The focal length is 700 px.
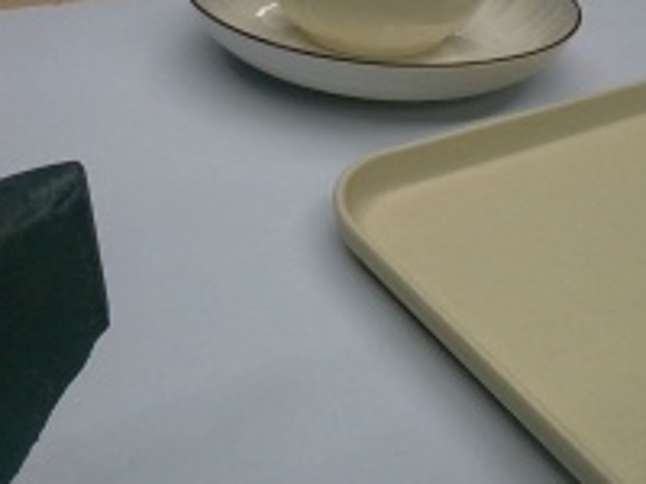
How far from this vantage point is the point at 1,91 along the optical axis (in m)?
0.29

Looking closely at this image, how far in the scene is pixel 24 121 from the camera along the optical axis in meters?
0.27

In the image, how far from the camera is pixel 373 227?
219 mm

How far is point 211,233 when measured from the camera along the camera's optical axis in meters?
0.22

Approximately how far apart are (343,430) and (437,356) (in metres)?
0.03

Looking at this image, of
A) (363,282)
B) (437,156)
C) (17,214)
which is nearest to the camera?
(17,214)

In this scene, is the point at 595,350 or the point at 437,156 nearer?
the point at 595,350

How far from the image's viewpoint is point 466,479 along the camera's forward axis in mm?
148

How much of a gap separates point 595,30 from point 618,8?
52 millimetres

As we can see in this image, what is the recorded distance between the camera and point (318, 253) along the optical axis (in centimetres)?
21.1

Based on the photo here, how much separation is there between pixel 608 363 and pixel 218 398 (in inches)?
3.83

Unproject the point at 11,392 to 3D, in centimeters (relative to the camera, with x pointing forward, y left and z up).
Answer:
(7.1, 3.0, -1.5)

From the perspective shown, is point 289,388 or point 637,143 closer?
point 289,388

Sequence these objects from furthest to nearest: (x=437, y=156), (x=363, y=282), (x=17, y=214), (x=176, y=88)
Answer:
(x=176, y=88) > (x=437, y=156) > (x=363, y=282) > (x=17, y=214)

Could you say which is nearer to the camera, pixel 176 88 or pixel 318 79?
pixel 318 79

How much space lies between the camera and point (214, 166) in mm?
250

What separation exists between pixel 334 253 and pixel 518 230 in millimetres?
60

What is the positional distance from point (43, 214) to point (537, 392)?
0.416ft

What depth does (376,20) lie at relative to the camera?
0.29 metres

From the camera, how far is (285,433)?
15.8 centimetres

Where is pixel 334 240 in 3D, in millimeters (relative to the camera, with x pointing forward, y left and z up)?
(217, -4, 1)

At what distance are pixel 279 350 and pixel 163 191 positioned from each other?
82 mm

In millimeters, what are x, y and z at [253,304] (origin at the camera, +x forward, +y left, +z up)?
(192, 18, -17)
